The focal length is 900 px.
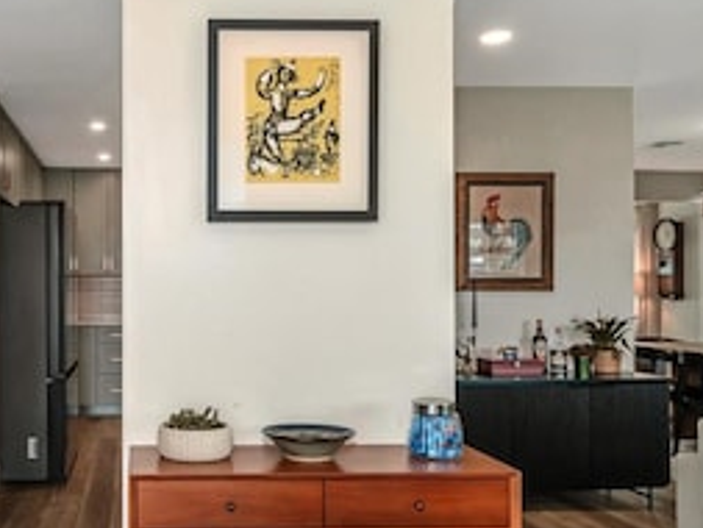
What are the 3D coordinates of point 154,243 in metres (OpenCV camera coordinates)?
(-0.52, -0.06, 2.32)

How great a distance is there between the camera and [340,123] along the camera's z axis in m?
2.43

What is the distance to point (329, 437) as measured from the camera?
2.15 m

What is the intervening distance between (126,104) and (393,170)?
2.39ft

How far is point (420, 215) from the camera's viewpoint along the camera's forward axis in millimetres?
2487

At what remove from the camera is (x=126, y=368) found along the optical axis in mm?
2332

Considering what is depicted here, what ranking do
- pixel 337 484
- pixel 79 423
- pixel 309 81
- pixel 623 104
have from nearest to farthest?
pixel 337 484, pixel 309 81, pixel 623 104, pixel 79 423

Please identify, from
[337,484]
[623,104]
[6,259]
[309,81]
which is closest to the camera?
[337,484]

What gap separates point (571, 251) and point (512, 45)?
1.60 m

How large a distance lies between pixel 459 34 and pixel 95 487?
330cm

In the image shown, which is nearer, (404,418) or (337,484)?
(337,484)

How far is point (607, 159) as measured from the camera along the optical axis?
20.2ft

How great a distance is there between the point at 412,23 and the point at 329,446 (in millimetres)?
1133

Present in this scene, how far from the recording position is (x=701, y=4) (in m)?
4.44

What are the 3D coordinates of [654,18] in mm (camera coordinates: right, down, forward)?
(1338, -1134, 4615)

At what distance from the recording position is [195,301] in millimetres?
2354

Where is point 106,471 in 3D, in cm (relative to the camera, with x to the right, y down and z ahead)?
(-164, 139, 580)

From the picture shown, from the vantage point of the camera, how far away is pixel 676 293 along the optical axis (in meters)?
10.4

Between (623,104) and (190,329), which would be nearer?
(190,329)

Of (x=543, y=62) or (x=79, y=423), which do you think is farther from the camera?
(x=79, y=423)

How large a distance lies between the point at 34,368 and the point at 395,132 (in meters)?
3.54

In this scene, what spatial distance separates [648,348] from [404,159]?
202 inches

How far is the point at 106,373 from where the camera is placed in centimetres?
825
